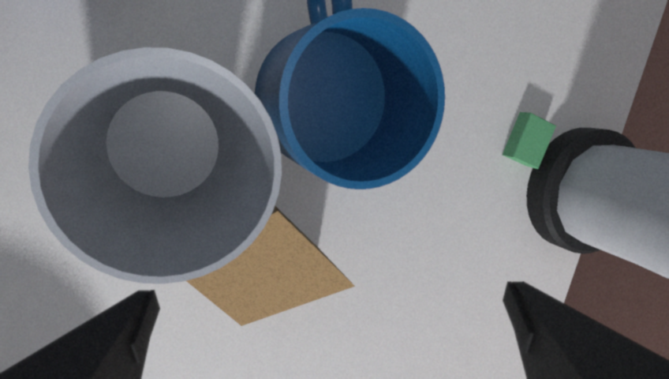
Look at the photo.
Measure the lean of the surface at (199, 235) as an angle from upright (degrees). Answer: 9°.
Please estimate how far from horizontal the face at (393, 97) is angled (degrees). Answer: 89°.
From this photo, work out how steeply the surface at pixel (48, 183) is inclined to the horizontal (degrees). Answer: 81°.
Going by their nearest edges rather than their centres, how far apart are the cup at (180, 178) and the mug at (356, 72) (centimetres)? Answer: 1.1 centimetres.
